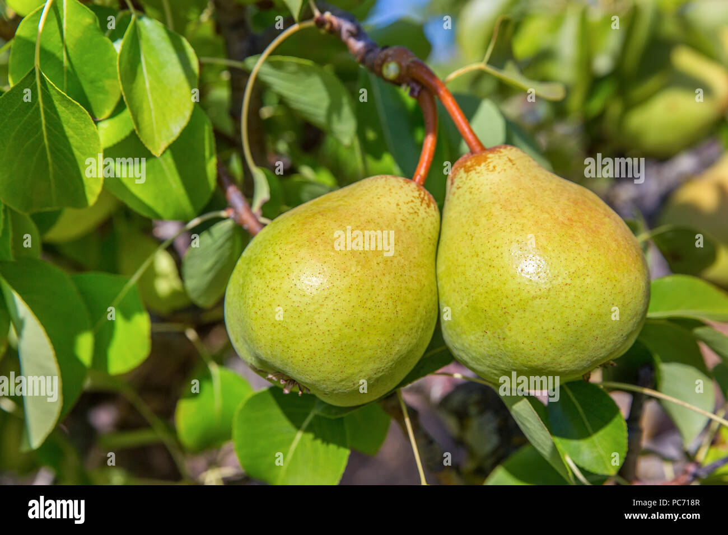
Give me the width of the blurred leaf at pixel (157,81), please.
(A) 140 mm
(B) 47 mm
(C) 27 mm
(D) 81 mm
(C) 27 mm
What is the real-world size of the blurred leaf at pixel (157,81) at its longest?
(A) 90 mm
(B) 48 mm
(B) 48 mm
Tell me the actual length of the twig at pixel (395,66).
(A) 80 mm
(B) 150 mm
(A) 80 mm
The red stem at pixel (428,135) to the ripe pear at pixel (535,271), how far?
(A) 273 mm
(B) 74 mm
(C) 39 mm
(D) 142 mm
(B) 74 mm
